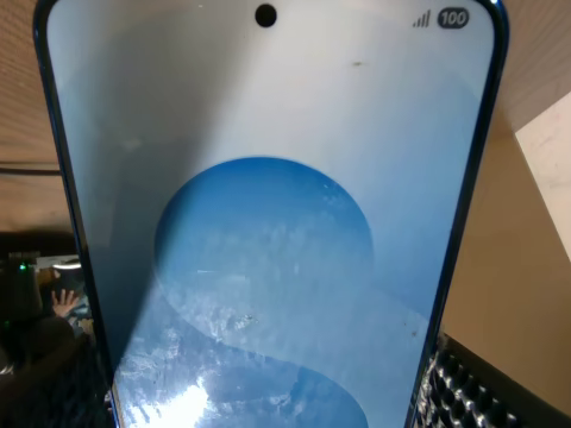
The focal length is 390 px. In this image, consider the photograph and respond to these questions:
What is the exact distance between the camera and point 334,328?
0.082 m

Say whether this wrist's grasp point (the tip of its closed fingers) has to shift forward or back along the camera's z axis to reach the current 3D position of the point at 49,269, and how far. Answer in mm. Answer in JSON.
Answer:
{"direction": "forward", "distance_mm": 372}

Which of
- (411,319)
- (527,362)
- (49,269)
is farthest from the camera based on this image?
(527,362)

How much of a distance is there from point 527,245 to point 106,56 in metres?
0.909

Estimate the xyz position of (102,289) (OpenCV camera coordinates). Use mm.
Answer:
(-38, 16, 78)

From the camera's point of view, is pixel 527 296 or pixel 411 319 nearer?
pixel 411 319

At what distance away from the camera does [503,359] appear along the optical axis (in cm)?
79.0

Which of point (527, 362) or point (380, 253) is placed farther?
point (527, 362)

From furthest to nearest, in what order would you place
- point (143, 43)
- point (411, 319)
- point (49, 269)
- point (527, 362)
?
point (527, 362) → point (49, 269) → point (411, 319) → point (143, 43)

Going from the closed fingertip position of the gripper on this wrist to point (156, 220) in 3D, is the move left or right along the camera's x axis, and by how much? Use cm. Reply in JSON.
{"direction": "left", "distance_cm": 1.9}

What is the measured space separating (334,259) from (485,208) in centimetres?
86.0

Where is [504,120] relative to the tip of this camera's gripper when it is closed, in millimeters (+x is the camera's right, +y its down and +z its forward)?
(375, -191, 572)

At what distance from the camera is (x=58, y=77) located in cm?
6.1

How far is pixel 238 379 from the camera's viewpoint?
87 millimetres

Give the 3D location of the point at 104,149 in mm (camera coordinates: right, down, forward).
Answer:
(-32, -11, 66)

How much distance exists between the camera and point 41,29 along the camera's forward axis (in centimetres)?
5.9

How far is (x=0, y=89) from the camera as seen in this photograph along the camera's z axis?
18.4cm

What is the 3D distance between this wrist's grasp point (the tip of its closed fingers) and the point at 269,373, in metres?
0.009

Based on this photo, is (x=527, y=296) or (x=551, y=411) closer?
(x=551, y=411)

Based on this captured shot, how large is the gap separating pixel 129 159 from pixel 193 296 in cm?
3.0

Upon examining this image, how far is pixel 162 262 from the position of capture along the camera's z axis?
7.5 centimetres

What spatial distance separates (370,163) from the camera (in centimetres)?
6.8

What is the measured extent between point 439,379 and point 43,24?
103 millimetres

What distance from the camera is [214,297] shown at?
0.257ft

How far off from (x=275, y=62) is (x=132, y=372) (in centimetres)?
7.3

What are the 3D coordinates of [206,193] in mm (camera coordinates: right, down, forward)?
(-14, -4, 69)

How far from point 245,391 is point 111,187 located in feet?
0.181
